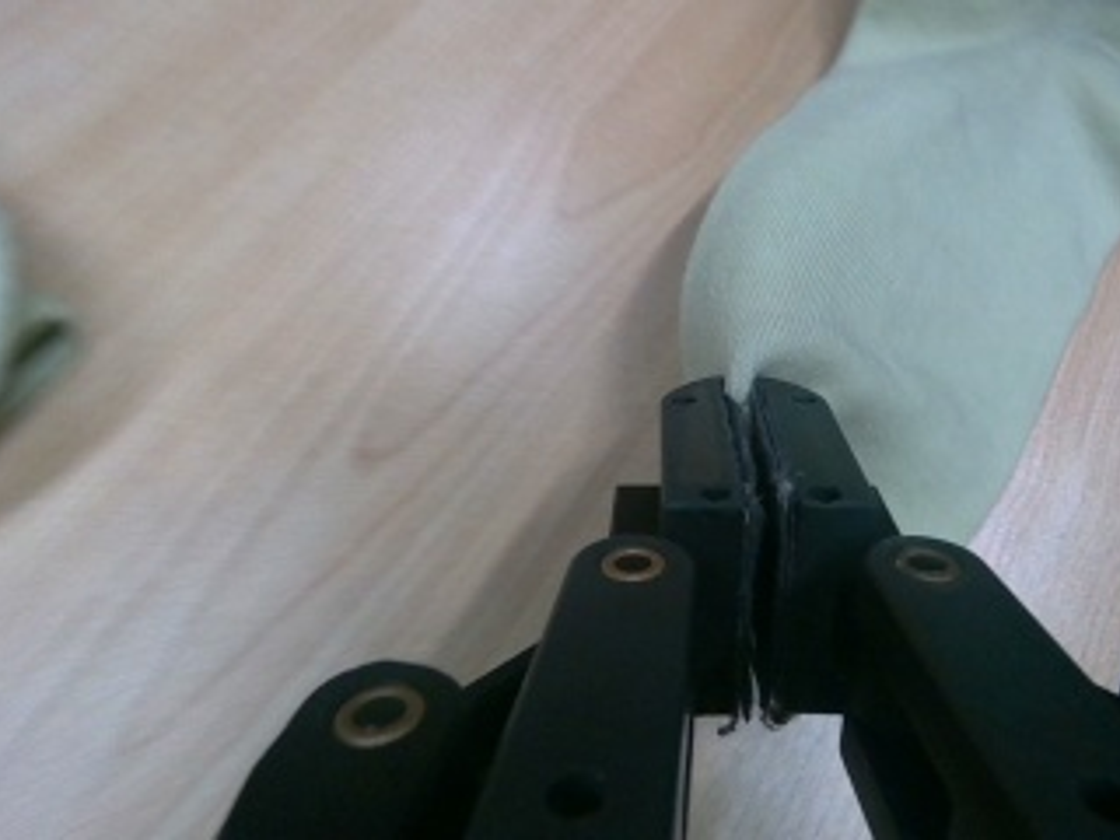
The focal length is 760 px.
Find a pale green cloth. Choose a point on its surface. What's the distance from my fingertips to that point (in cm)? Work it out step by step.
Where the fingertips would meet: at (730, 471), depth ≈ 11.4 cm
Pale green cloth: at (918, 218), depth ≈ 13.2 cm
Ahead = object depth - fingertip depth = 13.2 - 11.4 = 1.8 cm
Right of the fingertips ≈ 3.4 cm
Down from the fingertips ≈ -4.3 cm
Straight-line distance = √(ahead² + right² + down²) = √(1.8² + 3.4² + (-4.3)²) = 5.8 cm
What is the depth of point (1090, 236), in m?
0.155
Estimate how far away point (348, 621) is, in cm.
11.4
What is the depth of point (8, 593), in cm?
10.9
